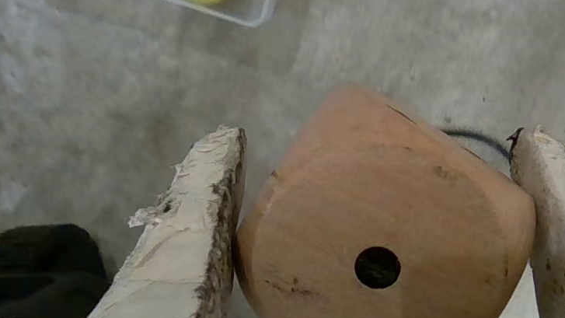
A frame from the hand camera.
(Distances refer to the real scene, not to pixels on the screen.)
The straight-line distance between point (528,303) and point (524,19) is 29.8 cm.
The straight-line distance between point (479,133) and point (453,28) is 10.8 cm.
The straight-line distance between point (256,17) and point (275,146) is 13.1 cm.
